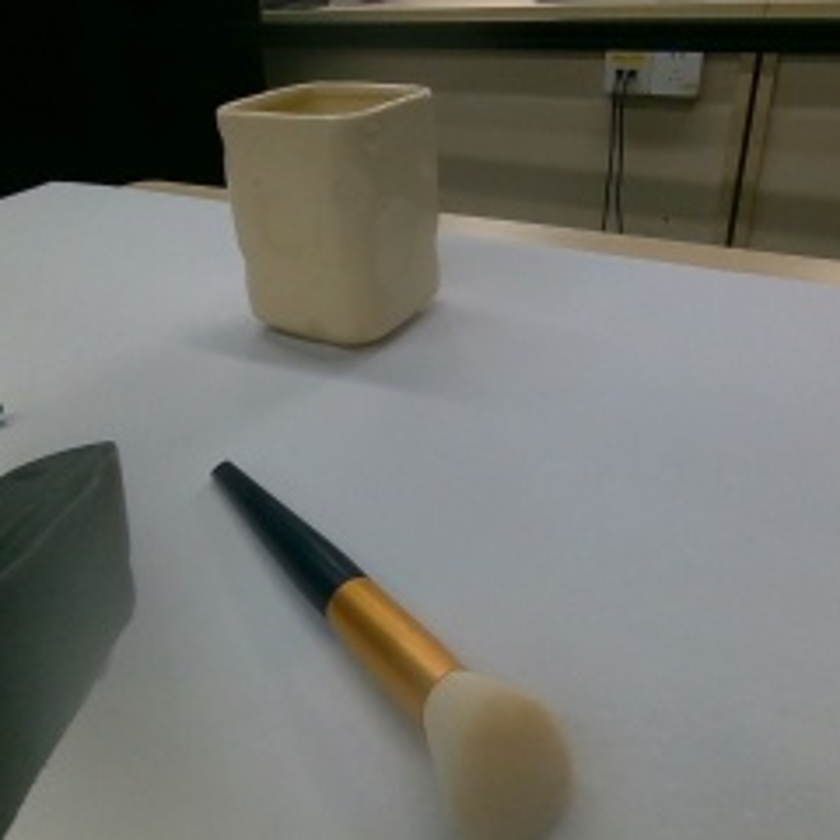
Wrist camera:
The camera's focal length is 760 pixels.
<question>If this image were shown on a transparent display and viewed from its back, is the smaller brush seen at x=498, y=747 to the left or right of the cup seen at x=327, y=141? Return JSON.</question>
<answer>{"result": "left"}</answer>
<question>If a robot misplaced the smaller brush seen at x=498, y=747 onto the cup seen at x=327, y=141's location, which direction in the image fixes it, left or right? Return JSON.</question>
<answer>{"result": "right"}</answer>
<question>In a top-to-bottom list of what's in the photo, would the cup seen at x=327, y=141 be placed ahead of the smaller brush seen at x=498, y=747? Return JSON.</question>
<answer>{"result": "yes"}</answer>
<question>Someone says the cup seen at x=327, y=141 is nearer to the camera than the smaller brush seen at x=498, y=747. Are they right? Return JSON.</question>
<answer>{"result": "no"}</answer>
